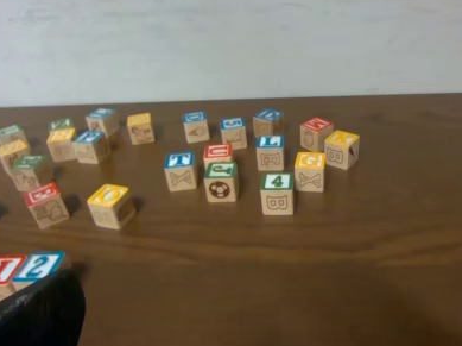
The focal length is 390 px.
Input: In the wrist camera's frame, what's the left/right, up/down and forward/back translation from the cube located at x=341, y=143 to the block located at x=109, y=202?
a) 22.9 cm to the left, 5.8 cm down, 6.6 cm back b) 22.9 cm to the left, 5.8 cm up, 6.6 cm back c) 22.9 cm to the right, 5.8 cm down, 6.6 cm back d) 22.9 cm to the right, 5.8 cm up, 6.6 cm back
Output: a) 22.9 cm to the left, 5.8 cm down, 6.6 cm back
Input: Is the gripper opening of 5 cm wide enough to fit around the cube located at x=341, y=143?
a) Yes b) No
Output: a) Yes
Input: Does the block located at x=109, y=202 have a width above 9.7 cm?
a) No b) Yes
Output: a) No
